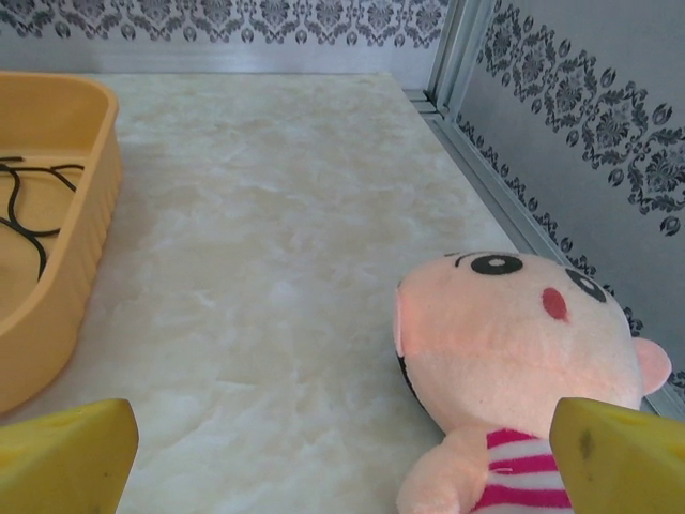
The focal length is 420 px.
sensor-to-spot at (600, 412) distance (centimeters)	8.1
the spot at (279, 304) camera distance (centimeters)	26.9
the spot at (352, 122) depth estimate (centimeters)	43.7
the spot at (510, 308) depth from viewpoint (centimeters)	16.9
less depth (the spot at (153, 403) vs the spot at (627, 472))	spot at (627, 472)
